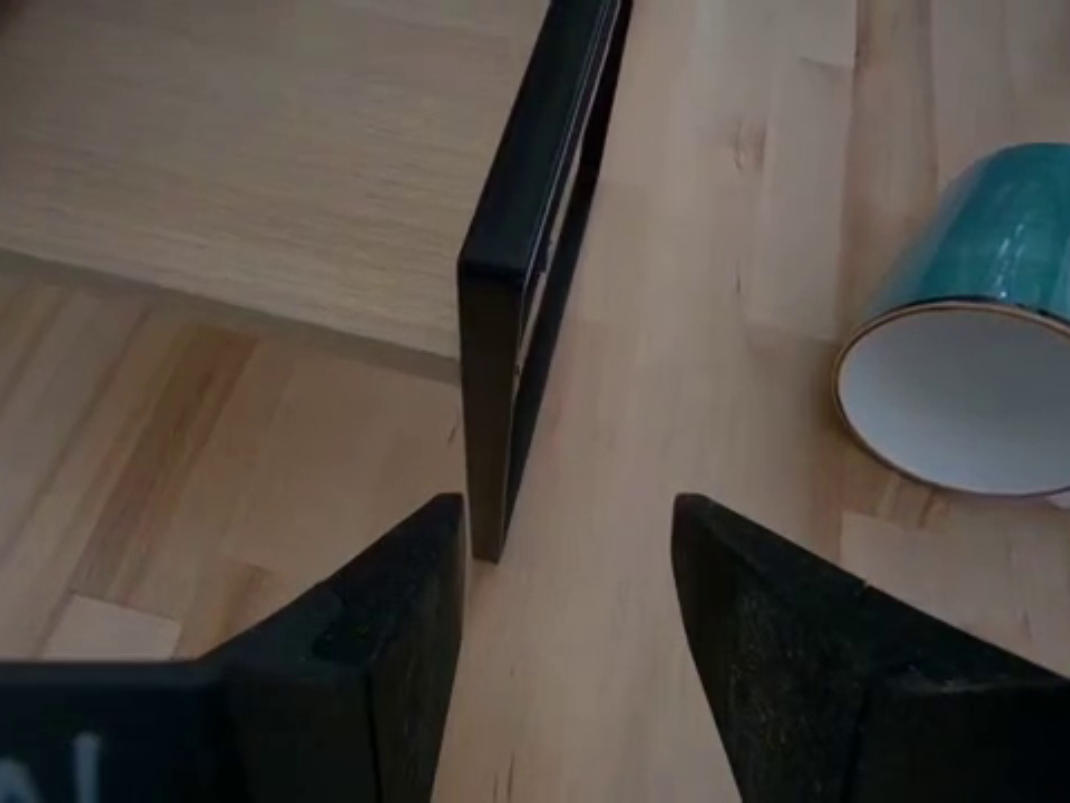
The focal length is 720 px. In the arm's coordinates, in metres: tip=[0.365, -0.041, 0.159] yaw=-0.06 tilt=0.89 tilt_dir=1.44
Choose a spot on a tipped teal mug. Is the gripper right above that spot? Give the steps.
Tipped teal mug: at (1013, 313)
Where the gripper would land: (506, 706)
Gap right in the picture ≈ 0.151 m
Gap up in the picture ≈ 0.100 m
Picture right, in the arm's axes = (cos(yaw), sin(yaw)) = (cos(-0.06), sin(-0.06)) = (0.998, -0.060)
Picture up, in the arm's axes = (-sin(yaw), cos(yaw)) = (0.060, 0.998)
Move = gap right × picture right + gap up × picture up = 0.151 × (0.998, -0.060) + 0.100 × (0.060, 0.998) = (0.157, 0.091) m
Goal = tip + move = (0.365, -0.041) + (0.157, 0.091) = (0.522, 0.050) m
Distance to move = √(0.157² + 0.091²) = 0.181 m
Lined up (within 0.02 m)? 0.181 ≥ 0.02, so no
